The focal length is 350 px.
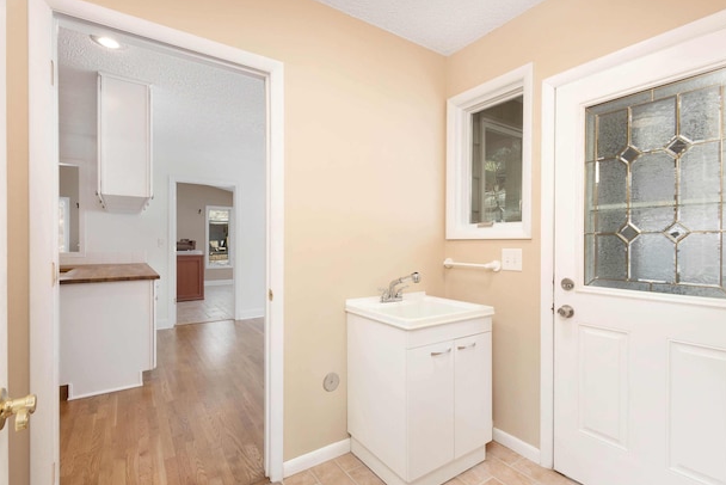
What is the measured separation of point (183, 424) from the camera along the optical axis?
2.42 m

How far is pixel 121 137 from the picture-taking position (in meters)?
3.02

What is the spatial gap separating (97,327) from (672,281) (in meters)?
3.91

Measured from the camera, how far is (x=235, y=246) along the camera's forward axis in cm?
542

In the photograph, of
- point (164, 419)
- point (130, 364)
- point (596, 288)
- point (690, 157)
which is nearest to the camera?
point (690, 157)

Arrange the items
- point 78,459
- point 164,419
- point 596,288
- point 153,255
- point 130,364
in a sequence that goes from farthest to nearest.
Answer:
point 153,255 > point 130,364 > point 164,419 > point 78,459 > point 596,288

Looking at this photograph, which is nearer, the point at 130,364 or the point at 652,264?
the point at 652,264

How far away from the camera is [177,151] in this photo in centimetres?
505

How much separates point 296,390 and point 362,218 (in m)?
1.05

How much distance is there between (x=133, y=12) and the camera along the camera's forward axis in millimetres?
1497

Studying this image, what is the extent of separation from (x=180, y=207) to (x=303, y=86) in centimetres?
889

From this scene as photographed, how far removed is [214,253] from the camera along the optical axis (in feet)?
33.4

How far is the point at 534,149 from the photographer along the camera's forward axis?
6.42ft

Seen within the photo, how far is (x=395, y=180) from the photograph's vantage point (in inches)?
90.0

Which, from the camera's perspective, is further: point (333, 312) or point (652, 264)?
point (333, 312)

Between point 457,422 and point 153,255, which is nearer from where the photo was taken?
point 457,422

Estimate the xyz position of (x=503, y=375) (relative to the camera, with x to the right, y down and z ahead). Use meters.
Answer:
(0.87, 0.82, 2.11)

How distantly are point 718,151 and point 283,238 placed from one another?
1951mm

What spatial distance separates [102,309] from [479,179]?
325 centimetres

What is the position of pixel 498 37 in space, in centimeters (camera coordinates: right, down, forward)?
(84, -127, 214)

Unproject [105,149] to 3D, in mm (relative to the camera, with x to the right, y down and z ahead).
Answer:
(-2203, -792, 3016)

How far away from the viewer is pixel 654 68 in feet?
4.98

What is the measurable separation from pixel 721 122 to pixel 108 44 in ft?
11.4
